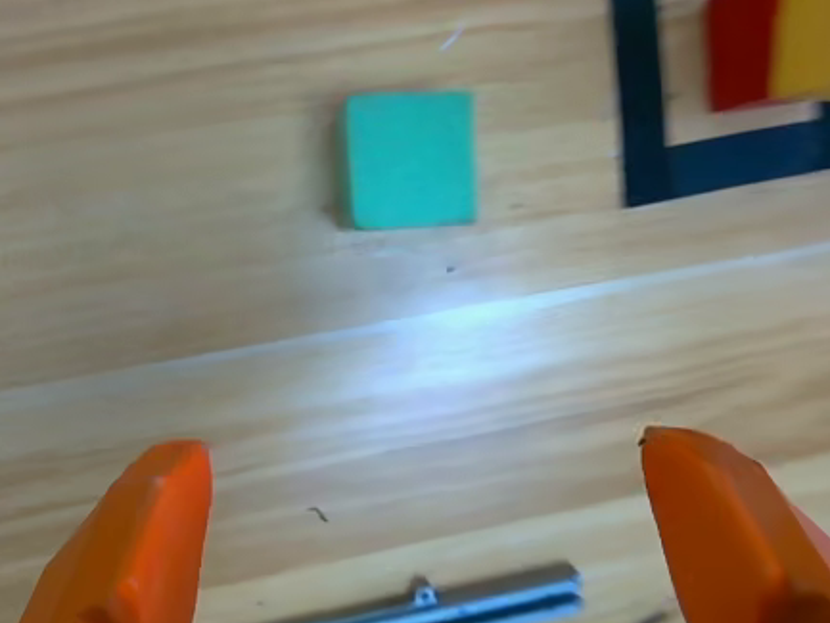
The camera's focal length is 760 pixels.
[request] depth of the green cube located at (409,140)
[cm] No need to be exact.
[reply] That's 23 centimeters.
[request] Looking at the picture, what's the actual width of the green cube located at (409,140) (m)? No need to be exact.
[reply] Around 0.04 meters across.
